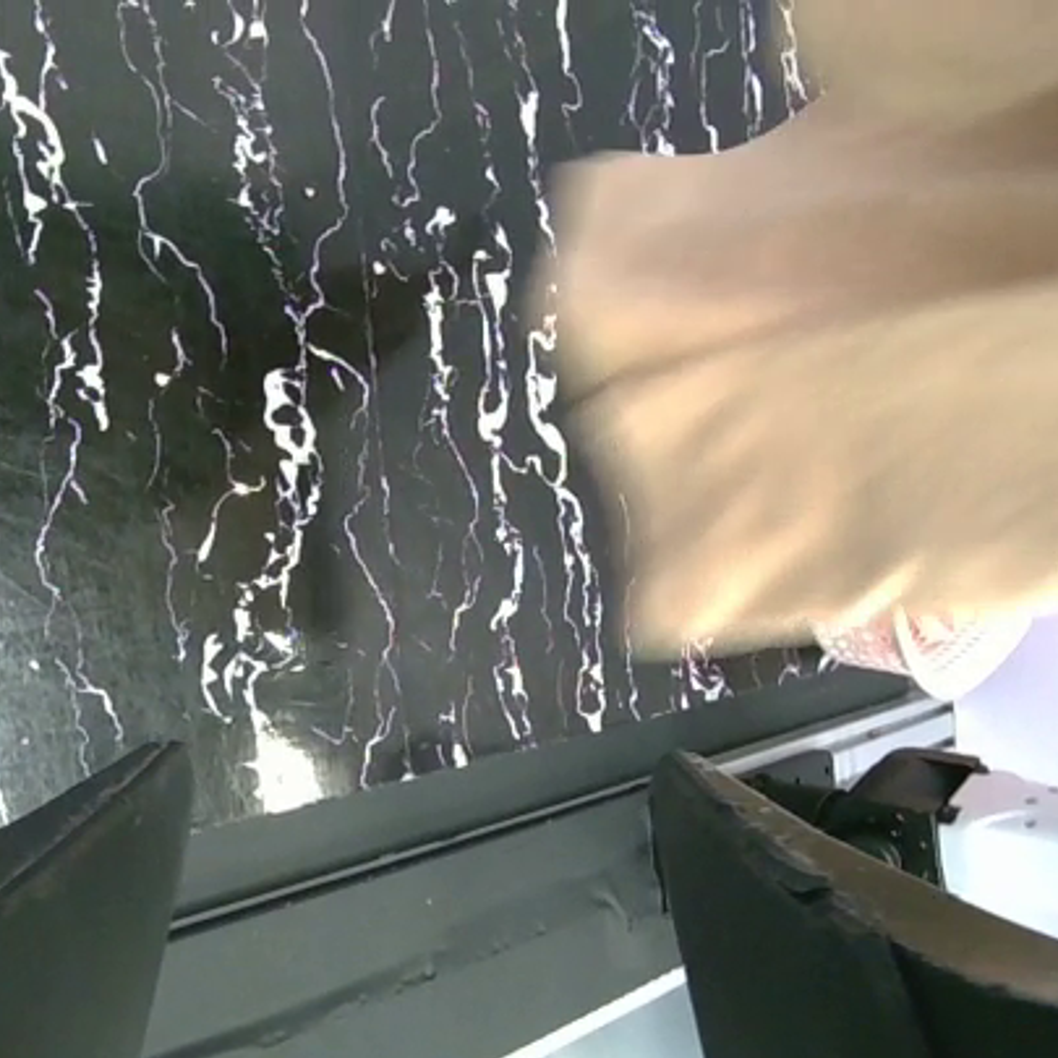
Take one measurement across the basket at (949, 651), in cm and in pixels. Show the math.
Physical span ≈ 14.1 cm
Edge pixels: (822, 648), (1005, 659)
Apparent span = √((1005 - 822)² + (659 - 648)²) = 183 px
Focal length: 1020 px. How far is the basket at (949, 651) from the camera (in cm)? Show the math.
Distance = focal length × physical span / apparent span = 1020 × 14.1 / 183 = 78.6 cm
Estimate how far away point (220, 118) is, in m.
0.455
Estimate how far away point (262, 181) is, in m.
0.468
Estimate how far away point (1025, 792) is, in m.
0.545
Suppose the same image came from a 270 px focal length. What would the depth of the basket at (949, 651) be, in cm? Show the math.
Distance = focal length × physical span / apparent span = 270 × 14.1 / 183 = 20.8 cm
